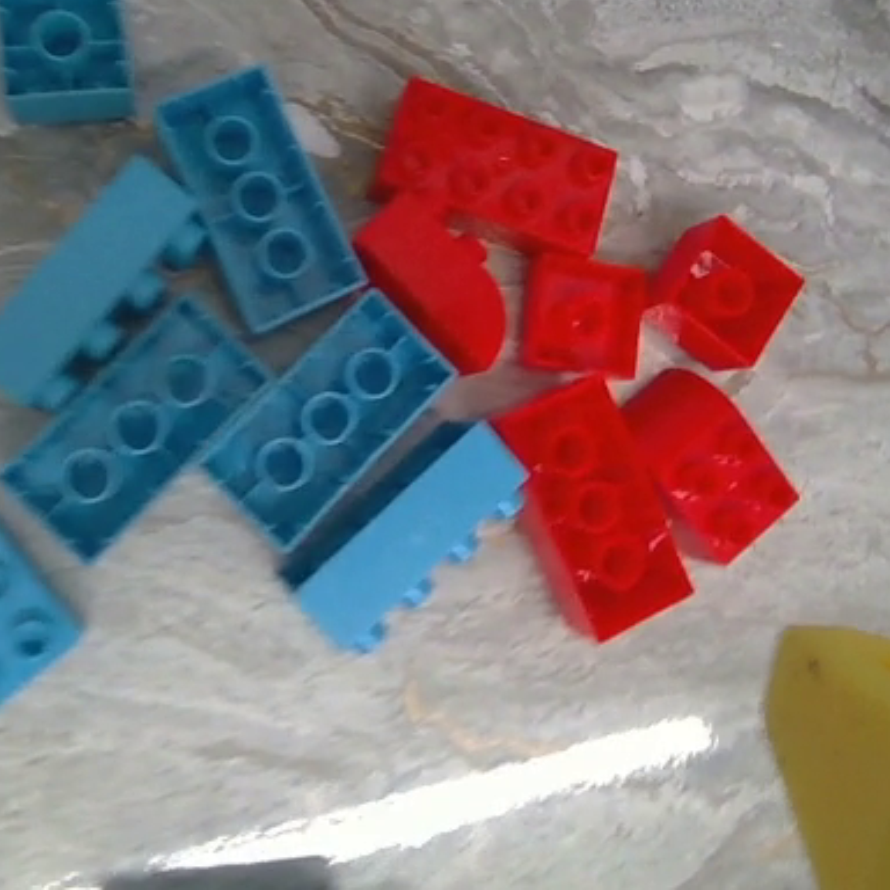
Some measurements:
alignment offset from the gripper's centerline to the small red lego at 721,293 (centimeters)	right by 10.1 and down by 2.7
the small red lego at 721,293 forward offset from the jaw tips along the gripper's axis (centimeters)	16.8
